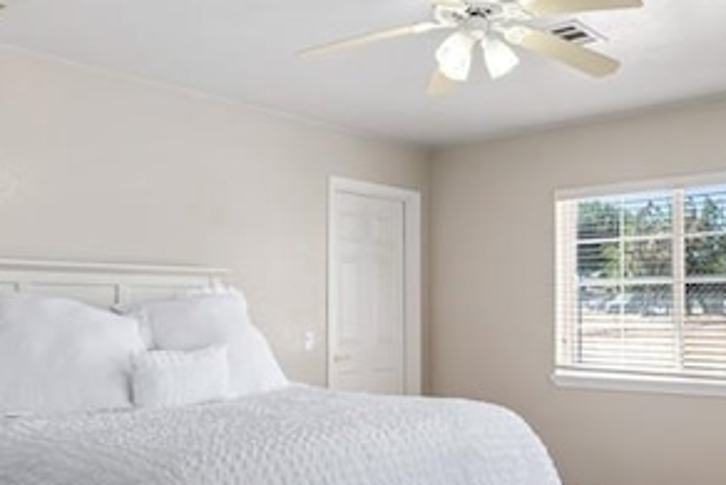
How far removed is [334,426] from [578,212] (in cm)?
302

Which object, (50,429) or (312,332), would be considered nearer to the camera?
(50,429)

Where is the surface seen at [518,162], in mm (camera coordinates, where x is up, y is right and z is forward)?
(507, 1027, 5196)

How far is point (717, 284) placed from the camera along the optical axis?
4.23 m

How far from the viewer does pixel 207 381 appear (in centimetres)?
320

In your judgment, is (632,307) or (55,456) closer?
(55,456)

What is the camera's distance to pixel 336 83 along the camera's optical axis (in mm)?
4172

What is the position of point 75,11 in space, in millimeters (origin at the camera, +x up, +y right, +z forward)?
(867, -1085, 3314)

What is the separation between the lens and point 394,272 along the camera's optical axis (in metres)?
5.50

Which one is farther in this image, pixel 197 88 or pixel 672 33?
pixel 197 88

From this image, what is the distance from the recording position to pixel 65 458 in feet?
7.25

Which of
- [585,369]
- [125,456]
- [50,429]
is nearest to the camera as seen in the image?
[125,456]

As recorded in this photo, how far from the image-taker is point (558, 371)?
486 cm

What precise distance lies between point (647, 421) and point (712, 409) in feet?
1.30

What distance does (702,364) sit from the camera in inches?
167

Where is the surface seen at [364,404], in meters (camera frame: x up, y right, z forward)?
(-0.60, 0.01, 2.87)

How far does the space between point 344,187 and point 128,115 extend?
1.46 m

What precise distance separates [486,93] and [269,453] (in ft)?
9.00

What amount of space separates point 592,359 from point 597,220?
0.86m

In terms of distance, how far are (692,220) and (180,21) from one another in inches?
112

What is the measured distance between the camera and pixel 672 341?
4393 mm

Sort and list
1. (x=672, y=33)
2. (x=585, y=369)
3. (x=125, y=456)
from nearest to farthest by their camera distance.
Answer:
(x=125, y=456)
(x=672, y=33)
(x=585, y=369)

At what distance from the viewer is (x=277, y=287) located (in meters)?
4.72
